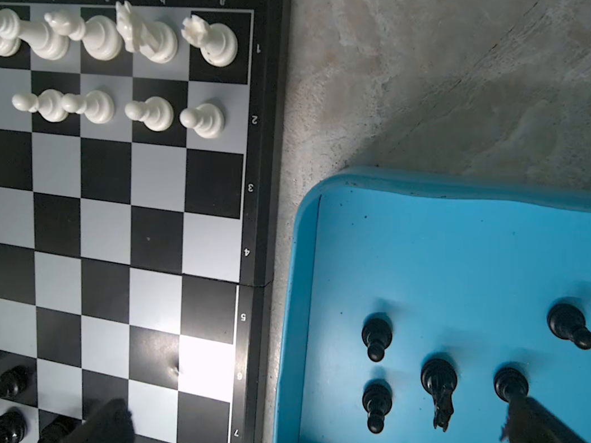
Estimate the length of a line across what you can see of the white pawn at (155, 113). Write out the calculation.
Actual size ≈ 2.1 cm
Edges: (131, 101), (171, 121)
Apparent size = √((171 - 131)² + (121 - 101)²) = 45 px
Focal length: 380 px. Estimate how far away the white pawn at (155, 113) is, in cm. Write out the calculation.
Depth = focal length · actual size / apparent size = 380 · 2.1 / 45 = 17.7 cm
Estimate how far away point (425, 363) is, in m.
0.199
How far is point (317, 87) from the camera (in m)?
0.196
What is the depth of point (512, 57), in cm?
17.7
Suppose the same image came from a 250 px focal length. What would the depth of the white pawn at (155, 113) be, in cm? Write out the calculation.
Depth = focal length · actual size / apparent size = 250 · 2.1 / 45 = 11.7 cm
